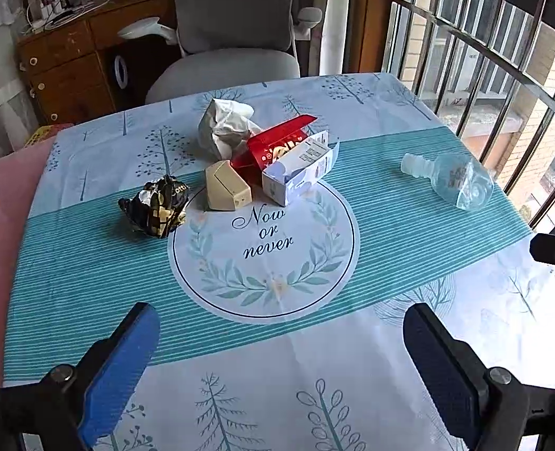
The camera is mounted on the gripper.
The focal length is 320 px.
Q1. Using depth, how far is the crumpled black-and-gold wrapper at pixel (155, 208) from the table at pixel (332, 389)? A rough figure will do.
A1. Around 229 millimetres, point to point.

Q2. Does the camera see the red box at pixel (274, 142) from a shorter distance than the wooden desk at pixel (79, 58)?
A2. Yes.

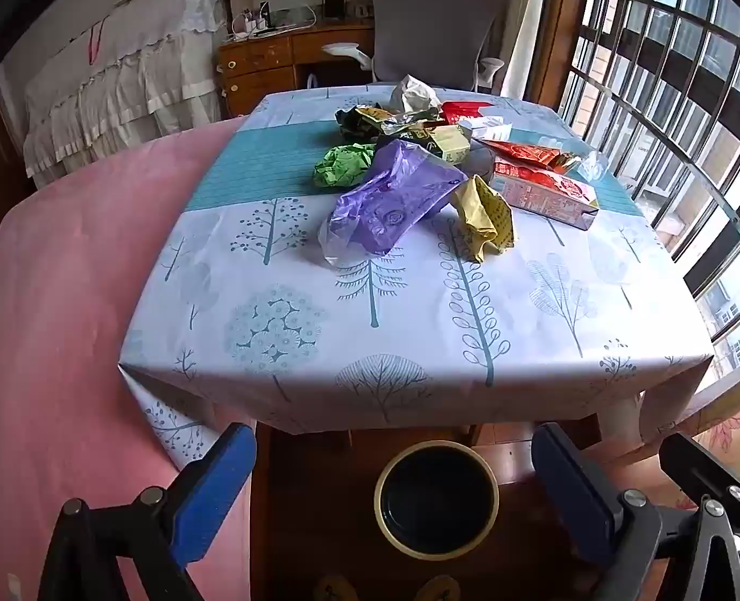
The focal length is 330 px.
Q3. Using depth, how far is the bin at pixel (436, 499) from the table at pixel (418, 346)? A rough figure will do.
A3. Around 654 millimetres, point to point.

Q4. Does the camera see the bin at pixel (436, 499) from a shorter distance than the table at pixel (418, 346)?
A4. No.

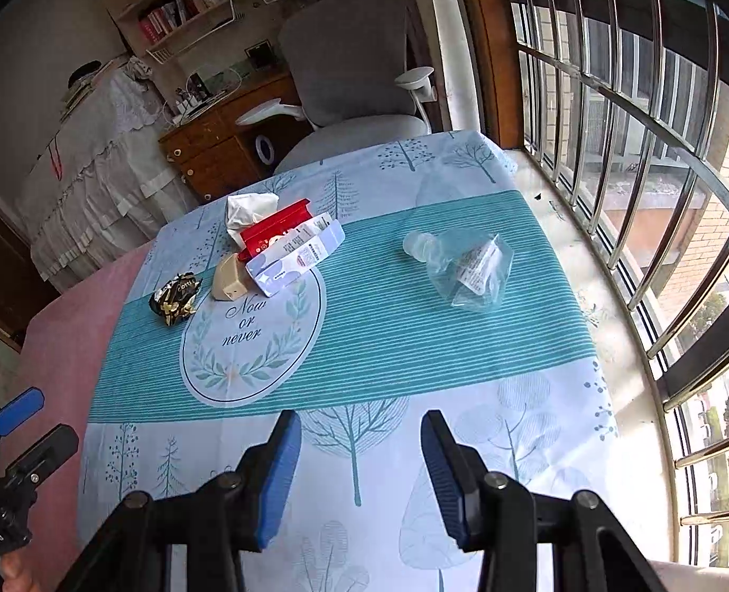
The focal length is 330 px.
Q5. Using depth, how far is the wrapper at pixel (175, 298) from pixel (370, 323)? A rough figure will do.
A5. Around 245 millimetres, point to point.

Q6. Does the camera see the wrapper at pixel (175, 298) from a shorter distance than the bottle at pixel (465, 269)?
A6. No.

